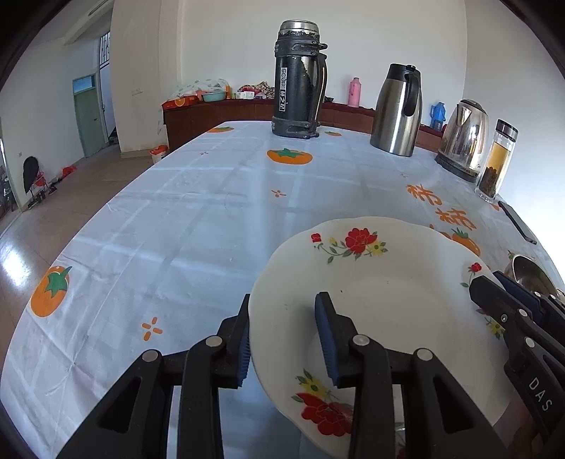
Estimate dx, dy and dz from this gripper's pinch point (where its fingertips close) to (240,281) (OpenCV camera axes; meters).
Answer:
(-0.036, -0.004, 0.042)

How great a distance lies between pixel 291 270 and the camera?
129 millimetres

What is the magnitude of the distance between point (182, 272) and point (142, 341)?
7.3 centimetres

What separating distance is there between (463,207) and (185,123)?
8.618ft

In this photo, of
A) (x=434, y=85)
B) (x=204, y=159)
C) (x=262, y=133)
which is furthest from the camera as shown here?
(x=434, y=85)

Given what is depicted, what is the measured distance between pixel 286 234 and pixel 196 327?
12.4 cm

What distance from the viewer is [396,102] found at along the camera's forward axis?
40.5 centimetres

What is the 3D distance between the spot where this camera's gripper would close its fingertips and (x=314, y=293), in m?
0.019

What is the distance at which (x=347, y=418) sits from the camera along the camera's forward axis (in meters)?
0.070

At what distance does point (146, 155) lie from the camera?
2.752 metres

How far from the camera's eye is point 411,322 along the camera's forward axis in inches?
4.89

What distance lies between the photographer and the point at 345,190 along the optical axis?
299 millimetres

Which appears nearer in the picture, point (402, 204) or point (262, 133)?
point (402, 204)

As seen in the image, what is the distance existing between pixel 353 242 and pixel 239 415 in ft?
0.468

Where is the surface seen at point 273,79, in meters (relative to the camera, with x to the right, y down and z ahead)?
(-0.134, -1.882, 1.980)

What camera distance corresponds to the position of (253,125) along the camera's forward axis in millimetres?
613

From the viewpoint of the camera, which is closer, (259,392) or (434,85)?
(259,392)

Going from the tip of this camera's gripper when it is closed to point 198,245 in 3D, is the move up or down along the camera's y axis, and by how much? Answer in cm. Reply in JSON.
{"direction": "up", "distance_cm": 3.2}

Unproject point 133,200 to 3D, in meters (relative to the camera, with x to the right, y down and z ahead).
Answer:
(-0.230, -0.066, 0.267)

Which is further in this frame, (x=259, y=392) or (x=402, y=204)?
(x=402, y=204)

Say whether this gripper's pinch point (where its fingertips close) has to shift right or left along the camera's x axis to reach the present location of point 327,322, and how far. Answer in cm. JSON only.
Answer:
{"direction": "right", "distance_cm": 1.9}

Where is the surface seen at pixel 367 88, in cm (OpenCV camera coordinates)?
(91.2, -173.0, 183.4)

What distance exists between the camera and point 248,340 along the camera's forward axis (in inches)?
3.45

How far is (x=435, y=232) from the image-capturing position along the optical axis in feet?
0.493

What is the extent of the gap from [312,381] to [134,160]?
3851 millimetres

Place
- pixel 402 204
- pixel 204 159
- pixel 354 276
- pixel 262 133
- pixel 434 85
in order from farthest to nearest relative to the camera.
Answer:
pixel 434 85 → pixel 262 133 → pixel 204 159 → pixel 402 204 → pixel 354 276
